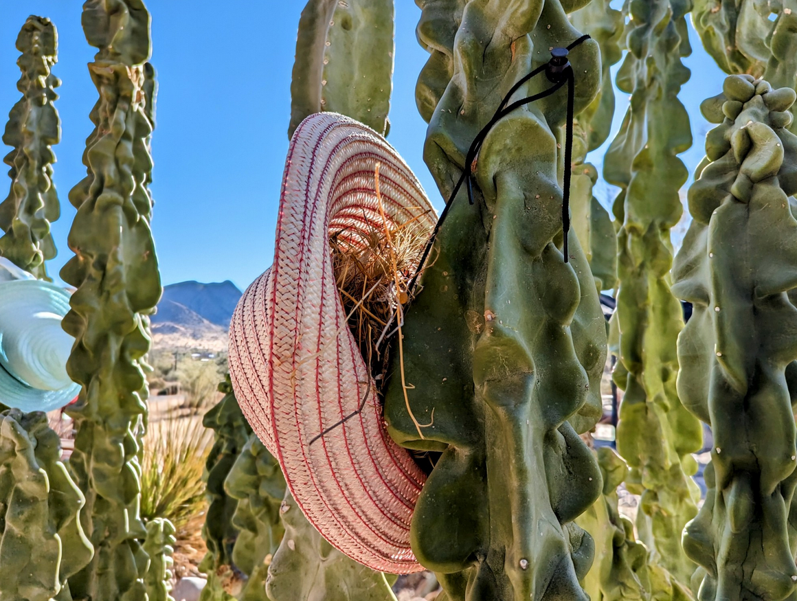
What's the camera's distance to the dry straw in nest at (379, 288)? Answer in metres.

Roughly 0.92 metres.

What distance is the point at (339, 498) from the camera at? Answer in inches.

The camera is 34 inches from the point at (339, 498).

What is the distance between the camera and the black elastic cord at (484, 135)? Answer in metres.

0.83 metres.

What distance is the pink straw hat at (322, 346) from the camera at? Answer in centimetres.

83 centimetres, roughly.

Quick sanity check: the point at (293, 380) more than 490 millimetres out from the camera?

yes

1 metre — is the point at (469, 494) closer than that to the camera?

yes

